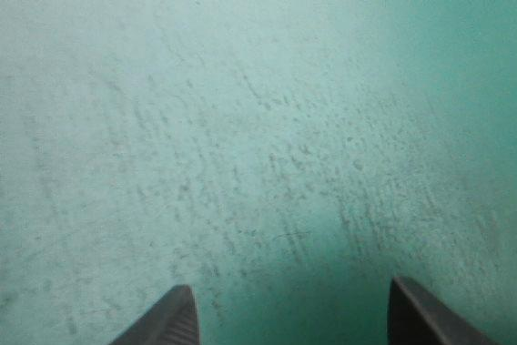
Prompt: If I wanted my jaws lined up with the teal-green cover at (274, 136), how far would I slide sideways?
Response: Left by 0.010 m

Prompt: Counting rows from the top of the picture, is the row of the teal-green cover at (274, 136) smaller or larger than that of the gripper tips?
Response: Smaller

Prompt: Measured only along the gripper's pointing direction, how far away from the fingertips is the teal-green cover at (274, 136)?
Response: 0.241 m

